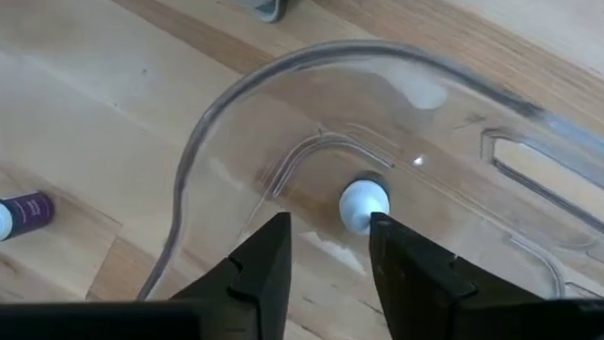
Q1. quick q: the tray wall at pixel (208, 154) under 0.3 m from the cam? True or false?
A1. True

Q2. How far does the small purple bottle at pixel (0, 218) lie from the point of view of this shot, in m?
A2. 0.146 m

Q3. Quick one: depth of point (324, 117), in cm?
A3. 16.3 cm

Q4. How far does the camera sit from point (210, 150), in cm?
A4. 16.8 cm

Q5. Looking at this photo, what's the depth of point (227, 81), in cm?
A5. 16.5 cm

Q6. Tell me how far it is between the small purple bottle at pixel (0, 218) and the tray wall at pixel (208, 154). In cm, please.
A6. 8.8 cm

